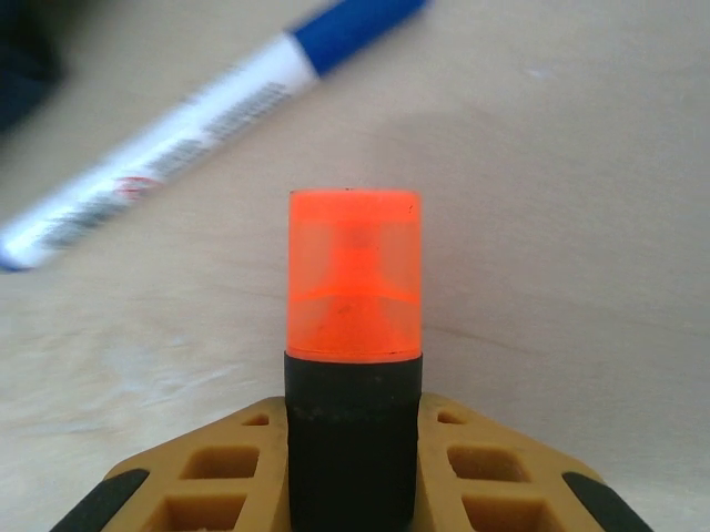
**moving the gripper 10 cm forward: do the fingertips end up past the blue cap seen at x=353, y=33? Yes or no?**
yes

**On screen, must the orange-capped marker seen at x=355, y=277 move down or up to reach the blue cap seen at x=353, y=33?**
up

